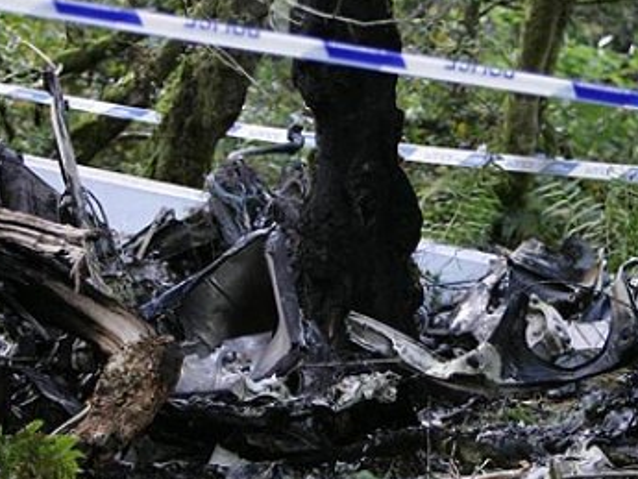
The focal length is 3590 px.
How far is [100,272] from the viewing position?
13406mm

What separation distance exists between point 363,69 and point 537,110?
31.5ft

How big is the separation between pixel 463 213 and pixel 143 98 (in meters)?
2.38

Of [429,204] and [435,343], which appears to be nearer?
[435,343]

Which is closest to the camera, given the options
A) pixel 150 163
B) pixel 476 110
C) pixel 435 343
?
pixel 435 343

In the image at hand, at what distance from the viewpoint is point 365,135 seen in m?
15.3

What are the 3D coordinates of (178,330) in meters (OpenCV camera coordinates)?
(-0.59, 0.38, 15.10)

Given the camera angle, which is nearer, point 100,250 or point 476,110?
point 100,250

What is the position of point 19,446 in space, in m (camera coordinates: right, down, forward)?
(-0.90, 0.63, 10.85)

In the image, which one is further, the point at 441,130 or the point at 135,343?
the point at 441,130

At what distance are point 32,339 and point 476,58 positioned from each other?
34.7 ft

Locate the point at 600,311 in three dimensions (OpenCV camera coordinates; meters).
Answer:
(1.36, 0.35, 17.27)

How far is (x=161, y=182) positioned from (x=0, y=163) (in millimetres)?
6255

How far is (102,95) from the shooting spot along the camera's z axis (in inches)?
947

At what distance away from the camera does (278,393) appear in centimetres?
1395

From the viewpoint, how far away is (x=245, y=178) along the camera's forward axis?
17015 mm

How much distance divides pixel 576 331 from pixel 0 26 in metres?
8.65

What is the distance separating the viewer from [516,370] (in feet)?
48.7

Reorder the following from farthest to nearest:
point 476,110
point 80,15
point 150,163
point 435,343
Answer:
point 476,110 > point 150,163 > point 435,343 > point 80,15

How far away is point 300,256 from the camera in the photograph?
1540cm

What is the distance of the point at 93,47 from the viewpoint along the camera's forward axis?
24160mm

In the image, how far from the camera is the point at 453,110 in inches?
1040

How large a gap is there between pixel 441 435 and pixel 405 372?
316mm
